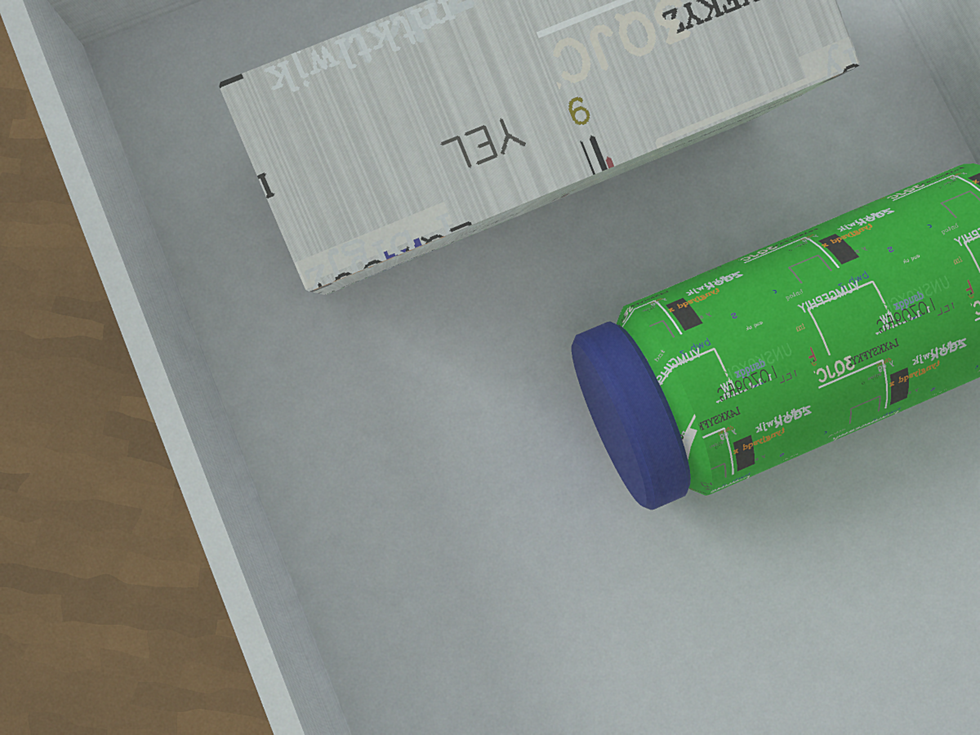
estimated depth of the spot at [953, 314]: 33.1 centimeters.
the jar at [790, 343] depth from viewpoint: 32.7 centimeters.
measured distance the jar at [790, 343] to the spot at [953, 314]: 5.0 centimeters.
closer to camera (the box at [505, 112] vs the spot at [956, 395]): The box at [505, 112].
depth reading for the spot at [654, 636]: 37.7 centimeters.
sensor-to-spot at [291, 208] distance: 30.6 centimeters.
